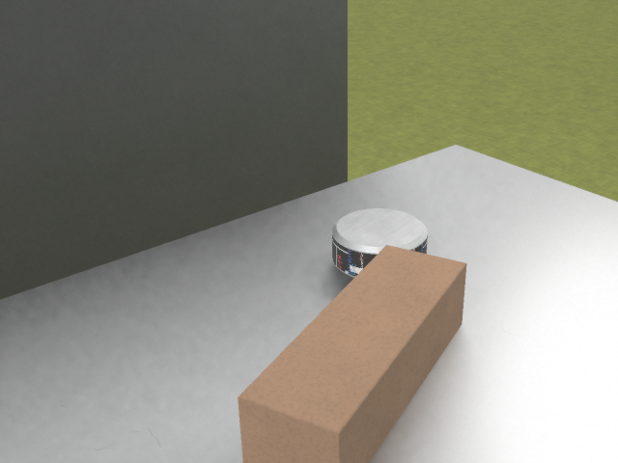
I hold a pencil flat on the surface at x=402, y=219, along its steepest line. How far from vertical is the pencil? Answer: ~90 deg
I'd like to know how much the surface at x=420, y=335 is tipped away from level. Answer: ~89 deg
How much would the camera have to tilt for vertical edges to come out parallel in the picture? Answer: ~27 deg
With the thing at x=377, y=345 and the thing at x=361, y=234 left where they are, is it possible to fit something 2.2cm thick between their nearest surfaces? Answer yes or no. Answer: yes
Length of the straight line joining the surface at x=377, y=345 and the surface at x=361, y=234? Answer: ~19.7cm
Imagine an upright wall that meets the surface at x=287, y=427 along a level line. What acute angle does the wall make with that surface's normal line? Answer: ~90 deg
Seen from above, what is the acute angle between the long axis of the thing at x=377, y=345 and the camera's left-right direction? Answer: ~61 deg
